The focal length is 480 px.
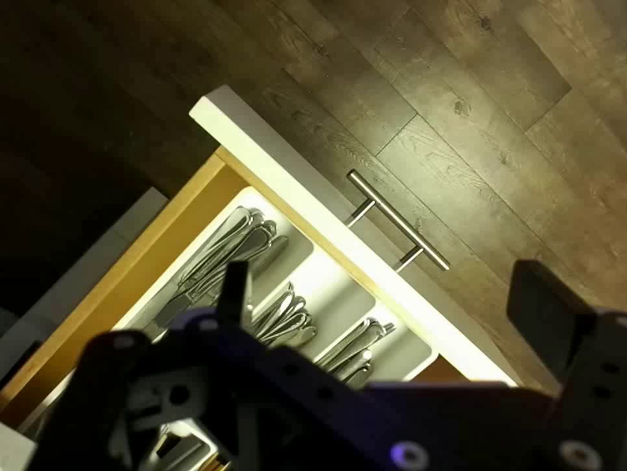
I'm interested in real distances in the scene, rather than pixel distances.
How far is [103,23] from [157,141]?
0.30 metres

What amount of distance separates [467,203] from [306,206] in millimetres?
995

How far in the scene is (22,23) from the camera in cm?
113.7

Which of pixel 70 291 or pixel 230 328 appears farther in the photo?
pixel 70 291

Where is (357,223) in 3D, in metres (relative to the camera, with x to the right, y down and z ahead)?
(0.045, -0.012, 0.495)

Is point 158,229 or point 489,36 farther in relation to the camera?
point 489,36

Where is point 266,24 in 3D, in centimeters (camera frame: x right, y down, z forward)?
(-11.3, -50.6, 114.8)

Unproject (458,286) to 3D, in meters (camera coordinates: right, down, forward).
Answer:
(0.415, 0.148, 1.398)

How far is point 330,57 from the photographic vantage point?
1177 mm

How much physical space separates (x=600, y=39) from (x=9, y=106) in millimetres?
1479

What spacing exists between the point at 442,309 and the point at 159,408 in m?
0.41

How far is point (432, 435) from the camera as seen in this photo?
75 millimetres

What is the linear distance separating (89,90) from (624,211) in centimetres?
145.7

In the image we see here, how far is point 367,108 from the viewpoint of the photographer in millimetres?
1221

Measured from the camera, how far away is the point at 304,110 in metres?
1.22

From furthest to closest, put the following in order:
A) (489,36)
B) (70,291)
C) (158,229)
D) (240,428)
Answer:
1. (489,36)
2. (70,291)
3. (158,229)
4. (240,428)

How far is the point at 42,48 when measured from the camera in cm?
115.8

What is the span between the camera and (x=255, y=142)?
38.7 cm

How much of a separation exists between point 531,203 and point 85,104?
120.3 cm

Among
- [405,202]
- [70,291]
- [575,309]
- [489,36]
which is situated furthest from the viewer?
[405,202]

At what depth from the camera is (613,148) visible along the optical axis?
1.28 meters

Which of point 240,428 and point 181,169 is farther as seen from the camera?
point 181,169

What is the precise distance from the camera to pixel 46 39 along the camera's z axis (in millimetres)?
1151
